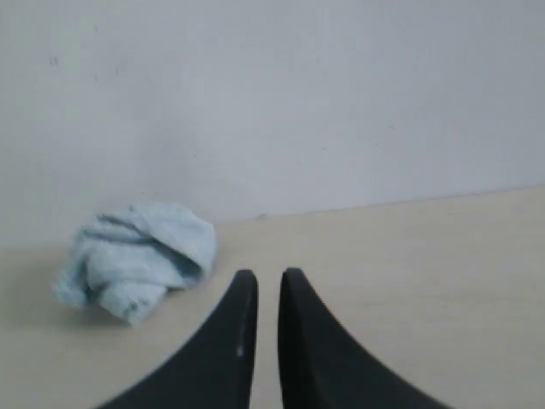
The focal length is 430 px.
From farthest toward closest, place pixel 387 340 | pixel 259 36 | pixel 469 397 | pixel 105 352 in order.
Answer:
1. pixel 259 36
2. pixel 105 352
3. pixel 387 340
4. pixel 469 397

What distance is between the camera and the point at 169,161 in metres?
0.709

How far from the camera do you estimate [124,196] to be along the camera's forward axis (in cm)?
75.9

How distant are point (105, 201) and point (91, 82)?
21.4 centimetres

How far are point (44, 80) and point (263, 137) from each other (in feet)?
1.177

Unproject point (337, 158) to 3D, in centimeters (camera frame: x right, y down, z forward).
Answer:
(10.0, -7.1, 65.6)

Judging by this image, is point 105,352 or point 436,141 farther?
point 436,141

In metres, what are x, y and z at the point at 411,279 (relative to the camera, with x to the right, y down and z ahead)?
(0.156, 0.083, 0.485)

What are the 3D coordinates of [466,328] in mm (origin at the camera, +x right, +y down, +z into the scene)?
(176, 112, 397)

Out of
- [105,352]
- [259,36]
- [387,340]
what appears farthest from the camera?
[259,36]

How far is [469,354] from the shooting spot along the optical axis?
36.9cm

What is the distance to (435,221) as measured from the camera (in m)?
0.586

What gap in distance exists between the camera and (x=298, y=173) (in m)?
0.680

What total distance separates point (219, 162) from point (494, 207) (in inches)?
16.02

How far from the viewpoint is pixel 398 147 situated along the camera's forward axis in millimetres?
631

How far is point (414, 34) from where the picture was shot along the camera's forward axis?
55.2cm

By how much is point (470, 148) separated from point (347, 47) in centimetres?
22.9

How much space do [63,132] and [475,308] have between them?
65.7 centimetres

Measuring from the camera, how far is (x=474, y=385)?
340 mm

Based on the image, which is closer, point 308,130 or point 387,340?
point 387,340

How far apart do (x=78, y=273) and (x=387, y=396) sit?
58.2 cm

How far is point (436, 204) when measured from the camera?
631 mm

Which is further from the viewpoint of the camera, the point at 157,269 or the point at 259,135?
the point at 259,135
